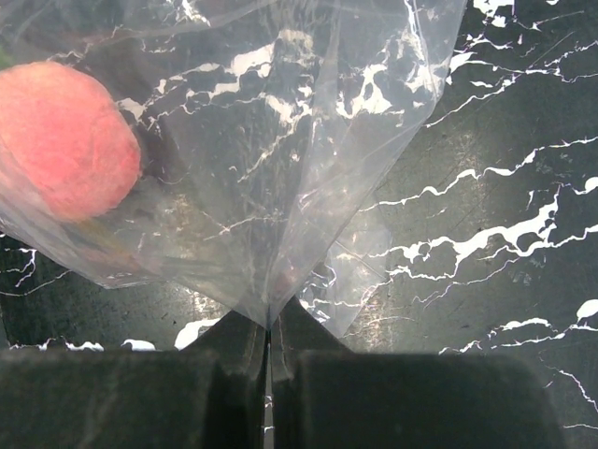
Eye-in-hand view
Q1. How far does point (547,170) sit from point (179,18) (millimeters)? No need to be exact. Tell me briefly.
A1. Around 223 mm.

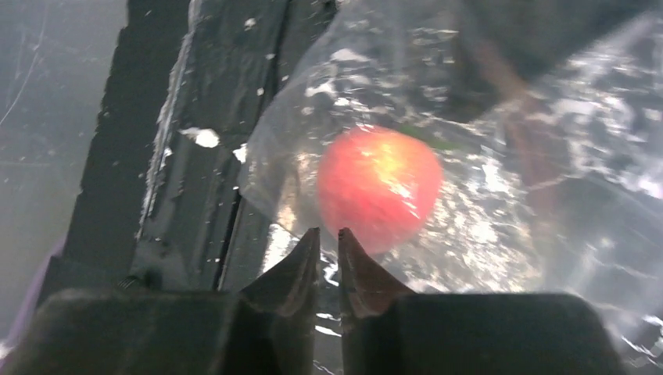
Q2. How far does point (235,180) sit from point (172,280) (millimeters)? No need to be exact. Tell me briefly.
A2. Around 87 mm.

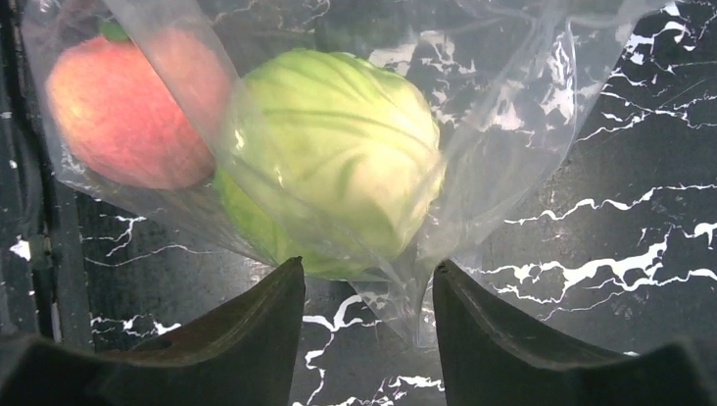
Q3. How far does point (520,295) sit from point (132,221) (millimeters)? No need to be exact. Tell me briefly.
A3. Around 221 mm.

